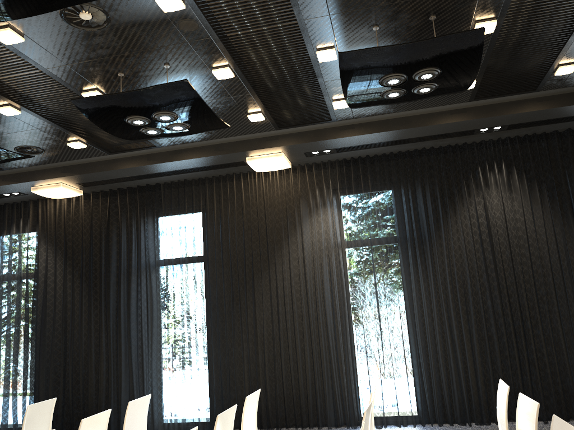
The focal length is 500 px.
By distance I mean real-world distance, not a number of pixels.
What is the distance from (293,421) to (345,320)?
1.48 m

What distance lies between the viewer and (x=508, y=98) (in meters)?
5.62

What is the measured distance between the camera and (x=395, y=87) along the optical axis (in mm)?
4126

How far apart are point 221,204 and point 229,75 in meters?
2.77

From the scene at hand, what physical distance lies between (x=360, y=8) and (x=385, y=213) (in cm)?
334

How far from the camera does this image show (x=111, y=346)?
22.9 feet

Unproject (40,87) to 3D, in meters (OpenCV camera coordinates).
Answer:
(-2.32, -1.21, 4.68)

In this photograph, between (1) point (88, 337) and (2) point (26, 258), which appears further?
(2) point (26, 258)

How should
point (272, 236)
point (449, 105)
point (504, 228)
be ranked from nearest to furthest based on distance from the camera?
point (449, 105), point (504, 228), point (272, 236)

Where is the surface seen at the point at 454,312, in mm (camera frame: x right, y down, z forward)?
(2041, 1193, 6063)

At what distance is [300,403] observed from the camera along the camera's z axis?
628 centimetres

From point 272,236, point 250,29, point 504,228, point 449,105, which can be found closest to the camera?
point 250,29

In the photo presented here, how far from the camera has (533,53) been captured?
15.3ft

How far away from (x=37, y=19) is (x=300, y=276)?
4.23 meters

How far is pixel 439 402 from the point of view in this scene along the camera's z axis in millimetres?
5957

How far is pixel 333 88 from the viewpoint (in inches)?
198

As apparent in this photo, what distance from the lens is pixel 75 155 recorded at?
643 cm

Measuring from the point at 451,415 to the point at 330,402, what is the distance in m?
1.46

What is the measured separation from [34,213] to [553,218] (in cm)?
737

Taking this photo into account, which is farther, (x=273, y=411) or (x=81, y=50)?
(x=273, y=411)

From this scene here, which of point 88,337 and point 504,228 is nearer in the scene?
point 504,228

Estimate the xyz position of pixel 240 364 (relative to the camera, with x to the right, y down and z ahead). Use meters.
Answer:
(-0.62, 2.01, 6.65)

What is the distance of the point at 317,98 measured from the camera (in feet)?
17.4
